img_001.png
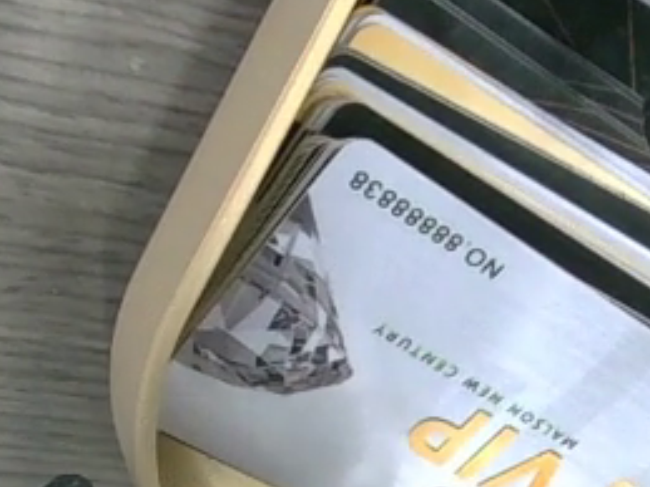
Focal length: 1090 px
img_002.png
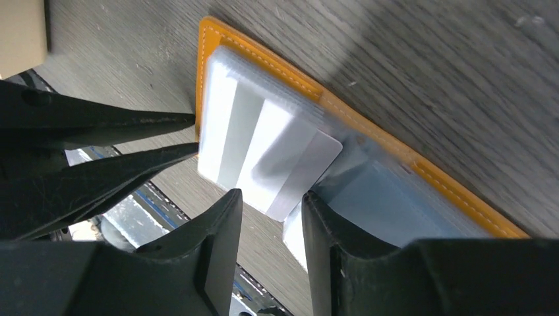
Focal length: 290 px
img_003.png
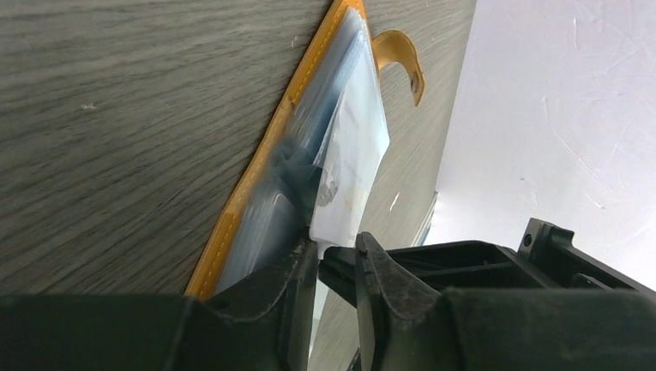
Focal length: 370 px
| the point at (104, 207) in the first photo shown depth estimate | 7 inches. |
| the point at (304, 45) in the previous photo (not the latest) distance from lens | 4 inches. |
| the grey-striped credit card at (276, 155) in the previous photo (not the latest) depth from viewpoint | 5 inches. |
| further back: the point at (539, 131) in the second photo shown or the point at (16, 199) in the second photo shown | The point at (16, 199) in the second photo shown. |
